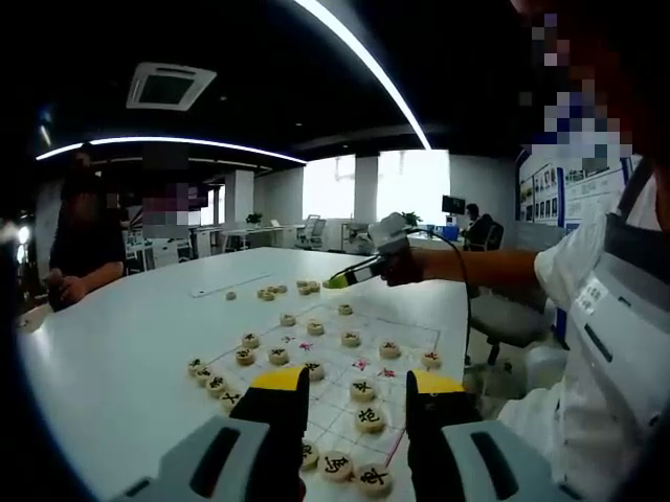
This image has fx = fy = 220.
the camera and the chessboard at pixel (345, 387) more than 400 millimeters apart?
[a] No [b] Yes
[a]
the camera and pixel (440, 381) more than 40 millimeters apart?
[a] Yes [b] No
[a]
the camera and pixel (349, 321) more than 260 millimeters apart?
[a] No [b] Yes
[b]
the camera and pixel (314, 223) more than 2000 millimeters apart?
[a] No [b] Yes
[b]
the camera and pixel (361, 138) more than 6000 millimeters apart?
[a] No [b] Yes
[a]
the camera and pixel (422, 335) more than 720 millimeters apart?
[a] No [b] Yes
[a]
